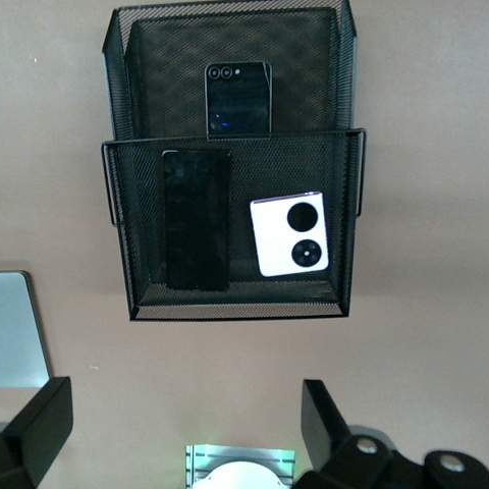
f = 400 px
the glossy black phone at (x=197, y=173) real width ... 6.8 cm
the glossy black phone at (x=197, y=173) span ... 15.8 cm
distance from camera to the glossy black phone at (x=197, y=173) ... 41.1 cm
